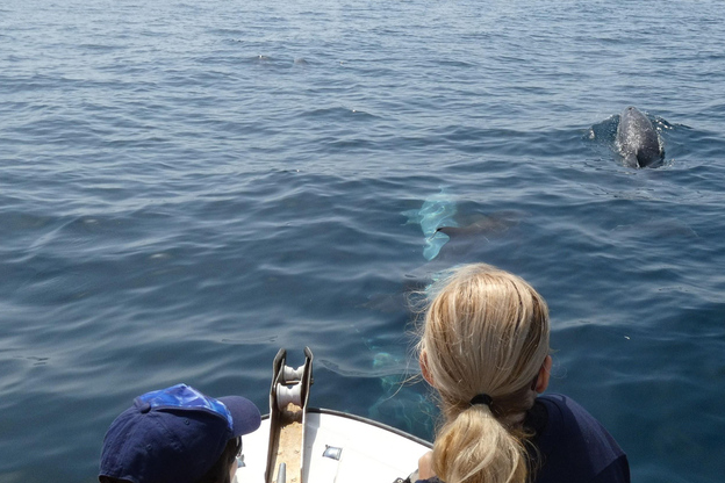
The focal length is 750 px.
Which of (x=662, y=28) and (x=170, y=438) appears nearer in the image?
(x=170, y=438)

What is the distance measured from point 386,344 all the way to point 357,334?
33 cm

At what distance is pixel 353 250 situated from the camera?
9.35 meters

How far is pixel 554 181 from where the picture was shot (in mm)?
11981

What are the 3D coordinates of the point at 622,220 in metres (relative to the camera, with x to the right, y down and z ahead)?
(3.54, -0.29, 10.12)

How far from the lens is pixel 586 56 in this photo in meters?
25.9

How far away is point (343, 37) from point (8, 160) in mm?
21816

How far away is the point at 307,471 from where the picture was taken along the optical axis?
4.69 meters

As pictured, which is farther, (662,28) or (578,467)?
(662,28)

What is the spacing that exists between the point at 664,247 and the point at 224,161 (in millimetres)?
7654

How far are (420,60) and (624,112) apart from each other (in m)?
11.7

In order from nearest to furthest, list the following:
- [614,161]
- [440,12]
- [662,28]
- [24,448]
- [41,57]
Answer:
[24,448] → [614,161] → [41,57] → [662,28] → [440,12]

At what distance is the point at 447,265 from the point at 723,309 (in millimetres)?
2903

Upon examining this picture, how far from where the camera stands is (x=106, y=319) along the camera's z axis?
767 cm

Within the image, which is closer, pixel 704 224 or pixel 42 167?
pixel 704 224

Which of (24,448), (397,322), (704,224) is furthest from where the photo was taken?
(704,224)

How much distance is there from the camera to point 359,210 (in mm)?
10710

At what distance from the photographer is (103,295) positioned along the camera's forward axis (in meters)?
8.20

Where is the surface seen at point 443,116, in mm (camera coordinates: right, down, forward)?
(1815, -2807, 16738)

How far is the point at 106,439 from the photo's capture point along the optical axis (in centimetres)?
288

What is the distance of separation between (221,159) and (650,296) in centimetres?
826

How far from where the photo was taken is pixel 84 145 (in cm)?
1460

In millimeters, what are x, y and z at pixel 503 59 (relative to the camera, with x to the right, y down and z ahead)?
(4799, -6183, 25242)
